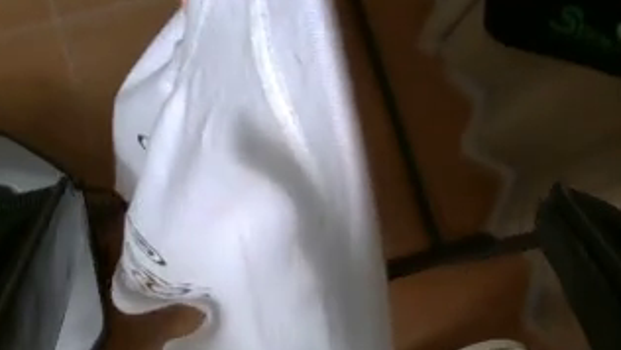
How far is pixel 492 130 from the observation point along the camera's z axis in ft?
4.512

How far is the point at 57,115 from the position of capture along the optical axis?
1212 mm

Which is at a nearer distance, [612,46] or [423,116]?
[612,46]

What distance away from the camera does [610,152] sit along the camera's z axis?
107.6 cm

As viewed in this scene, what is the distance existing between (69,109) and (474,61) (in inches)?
33.07

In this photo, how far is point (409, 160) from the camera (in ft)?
4.347

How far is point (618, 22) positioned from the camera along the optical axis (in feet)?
2.296

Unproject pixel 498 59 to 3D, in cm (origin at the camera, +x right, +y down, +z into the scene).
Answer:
(39.5, -24.0, 138.9)

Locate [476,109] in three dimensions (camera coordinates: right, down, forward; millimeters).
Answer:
(349, -136, 1376)

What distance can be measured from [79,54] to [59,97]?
0.096 m

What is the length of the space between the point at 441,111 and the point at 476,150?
0.111 m

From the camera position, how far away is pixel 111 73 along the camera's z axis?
1247mm

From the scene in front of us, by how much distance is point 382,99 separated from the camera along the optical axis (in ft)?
4.407

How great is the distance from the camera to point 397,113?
134.2cm

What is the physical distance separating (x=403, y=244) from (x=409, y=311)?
0.137 meters

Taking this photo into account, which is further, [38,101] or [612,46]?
[38,101]

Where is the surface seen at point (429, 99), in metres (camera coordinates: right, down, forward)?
(0.247, -0.155, 1.359)

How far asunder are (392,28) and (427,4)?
0.095 meters

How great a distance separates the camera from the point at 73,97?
4.016 feet

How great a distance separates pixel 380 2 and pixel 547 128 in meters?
0.428
